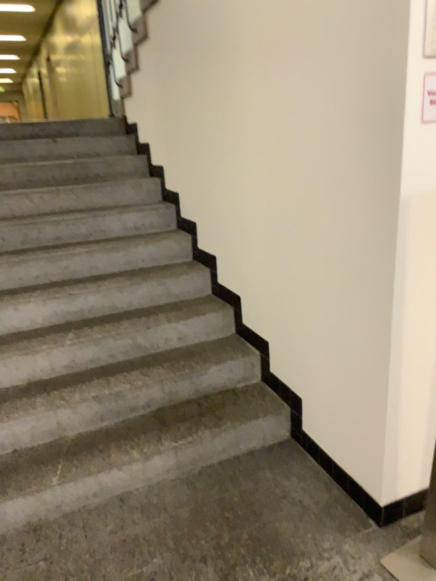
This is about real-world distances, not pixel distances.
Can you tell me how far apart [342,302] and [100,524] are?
49.3 inches

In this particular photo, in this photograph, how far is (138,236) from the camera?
3248 mm

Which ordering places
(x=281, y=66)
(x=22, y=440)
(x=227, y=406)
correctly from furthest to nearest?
1. (x=227, y=406)
2. (x=22, y=440)
3. (x=281, y=66)

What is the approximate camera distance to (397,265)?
4.80ft

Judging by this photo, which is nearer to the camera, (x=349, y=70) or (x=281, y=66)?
(x=349, y=70)

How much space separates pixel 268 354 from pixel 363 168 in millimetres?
1182

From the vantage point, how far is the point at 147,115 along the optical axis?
3.56 m

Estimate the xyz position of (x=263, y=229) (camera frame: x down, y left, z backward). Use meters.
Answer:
(-0.25, -0.22, -2.23)

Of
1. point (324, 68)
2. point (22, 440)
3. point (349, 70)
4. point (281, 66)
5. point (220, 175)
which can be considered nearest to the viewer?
point (349, 70)

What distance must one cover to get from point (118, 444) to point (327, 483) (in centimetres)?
90

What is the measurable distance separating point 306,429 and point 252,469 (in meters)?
0.30

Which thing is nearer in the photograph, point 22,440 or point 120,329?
point 22,440

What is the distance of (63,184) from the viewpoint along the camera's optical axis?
11.6 ft

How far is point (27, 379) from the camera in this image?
2.25 meters

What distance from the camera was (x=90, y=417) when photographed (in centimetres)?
218

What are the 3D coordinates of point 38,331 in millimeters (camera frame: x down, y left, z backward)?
(244, 922, -2480)

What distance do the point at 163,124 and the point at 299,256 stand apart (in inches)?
69.9

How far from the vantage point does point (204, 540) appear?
1738 mm

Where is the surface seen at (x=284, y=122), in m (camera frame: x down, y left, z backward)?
(-0.64, -0.26, -1.90)

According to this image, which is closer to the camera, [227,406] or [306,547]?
[306,547]

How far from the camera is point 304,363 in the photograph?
82.3 inches

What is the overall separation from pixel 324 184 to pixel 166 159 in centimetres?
189

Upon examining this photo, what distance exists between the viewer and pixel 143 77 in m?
3.54
